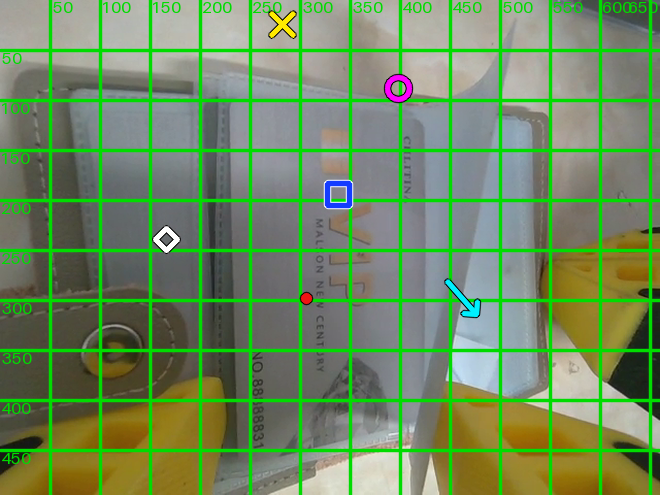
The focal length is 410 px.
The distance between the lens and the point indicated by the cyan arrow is thirteen centimetres.
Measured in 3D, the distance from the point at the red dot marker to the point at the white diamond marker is three centimetres.
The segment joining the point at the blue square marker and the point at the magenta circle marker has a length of five centimetres.
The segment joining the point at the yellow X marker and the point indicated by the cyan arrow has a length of ten centimetres.
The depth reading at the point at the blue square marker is ten centimetres.
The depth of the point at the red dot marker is nine centimetres.
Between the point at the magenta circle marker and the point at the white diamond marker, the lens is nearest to the point at the white diamond marker.
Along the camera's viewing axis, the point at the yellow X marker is eleven centimetres out.
